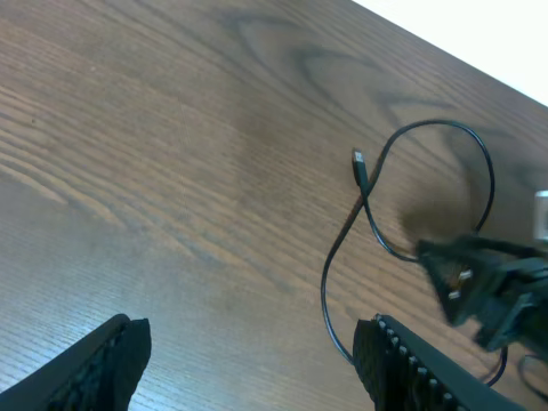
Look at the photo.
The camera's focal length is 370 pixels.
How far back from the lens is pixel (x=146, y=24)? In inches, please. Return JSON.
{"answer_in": 15.2}
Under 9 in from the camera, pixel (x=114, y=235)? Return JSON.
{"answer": false}
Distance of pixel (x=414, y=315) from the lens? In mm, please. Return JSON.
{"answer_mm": 420}
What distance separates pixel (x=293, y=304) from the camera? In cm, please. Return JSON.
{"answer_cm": 38.7}
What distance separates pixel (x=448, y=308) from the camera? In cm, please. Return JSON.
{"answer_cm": 31.9}
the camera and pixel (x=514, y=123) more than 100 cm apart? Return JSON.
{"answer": false}
